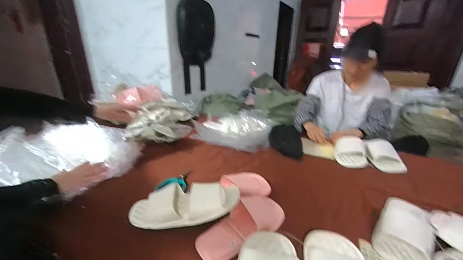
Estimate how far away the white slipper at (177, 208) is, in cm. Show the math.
Opposite edges: (128, 211), (239, 199)
Real size parallel to the image plane ≈ 27.1 cm
Size in the image = √((239 − 128)² + (211 − 199)²) = 112 px
Focal length ≈ 200 px
Depth = focal length × real size ÷ size in the image = 200 × 27.1 ÷ 112 = 48.4 cm
